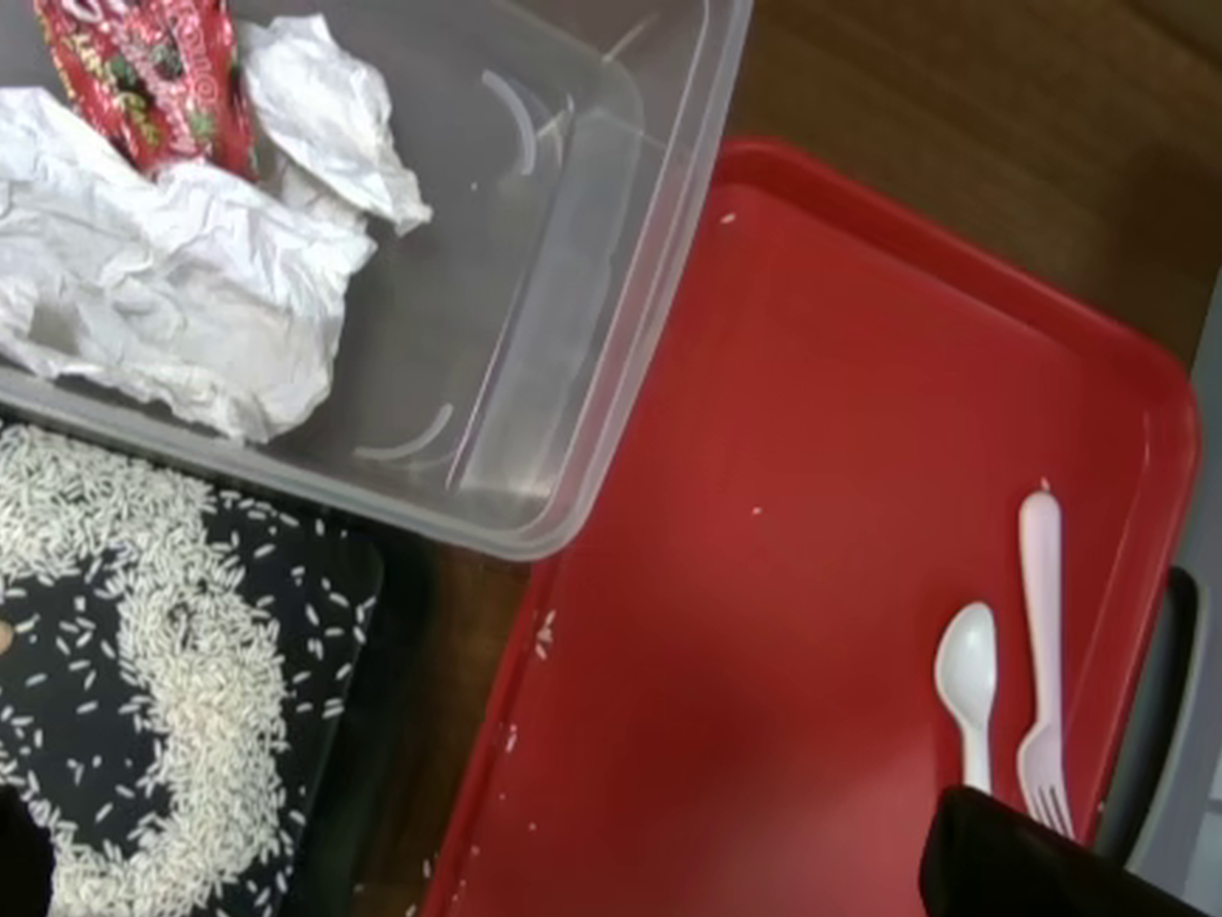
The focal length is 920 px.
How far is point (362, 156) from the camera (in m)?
0.291
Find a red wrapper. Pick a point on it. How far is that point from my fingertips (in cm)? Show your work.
Where the fingertips would meet: pixel (478, 835), depth ≈ 9.5 cm
Red wrapper: pixel (142, 52), depth ≈ 26.9 cm
Forward = object depth - fingertip depth = 26.9 - 9.5 = 17.4 cm
Right of the fingertips ≈ -10.1 cm
Down from the fingertips ≈ -17.0 cm
Total distance = √(forward² + right² + down²) = √(17.4² + (-10.1)² + (-17.0)²) = 26.3 cm
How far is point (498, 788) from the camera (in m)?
0.344
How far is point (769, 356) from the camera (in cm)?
37.0
